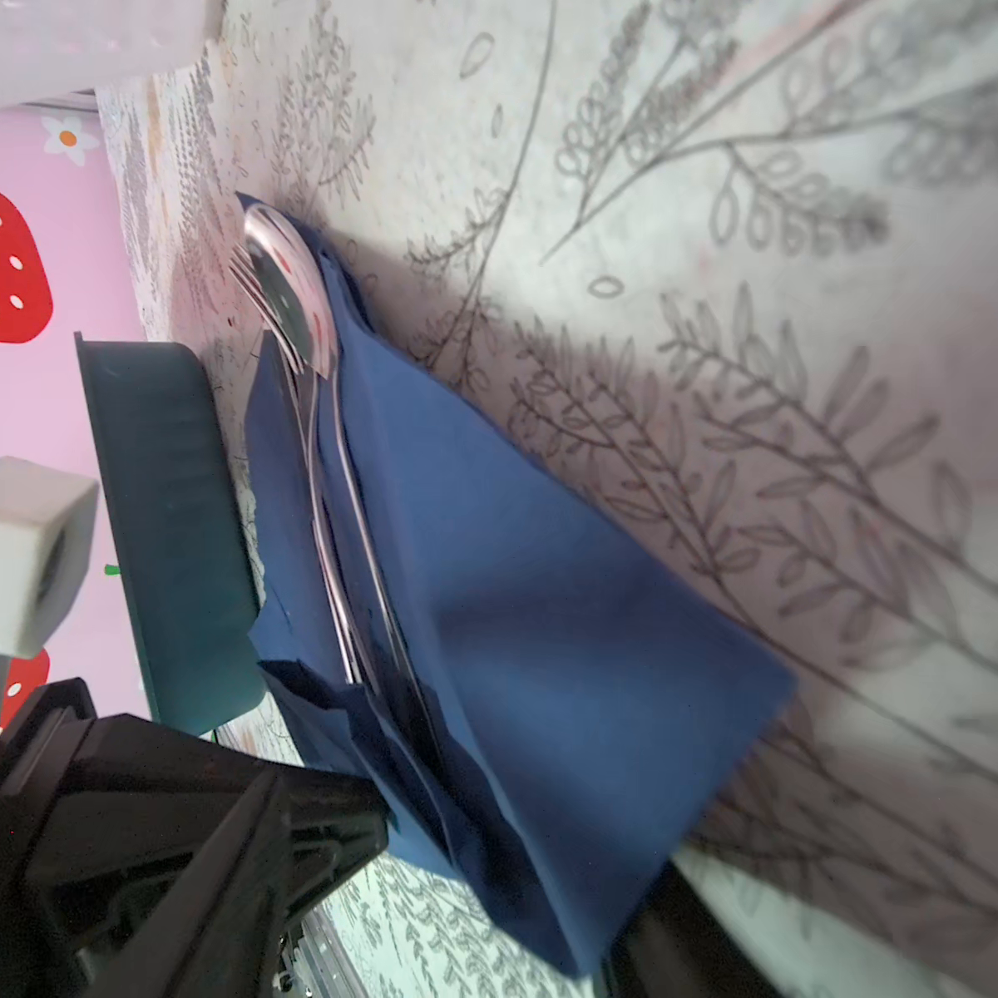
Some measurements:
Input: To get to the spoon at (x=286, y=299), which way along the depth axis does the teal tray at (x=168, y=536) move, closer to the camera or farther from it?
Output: Closer
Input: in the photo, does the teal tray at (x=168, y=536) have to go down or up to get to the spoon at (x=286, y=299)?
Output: Up
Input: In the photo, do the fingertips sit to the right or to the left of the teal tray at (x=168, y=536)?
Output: Right
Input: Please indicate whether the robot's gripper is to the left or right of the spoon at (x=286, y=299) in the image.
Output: Right
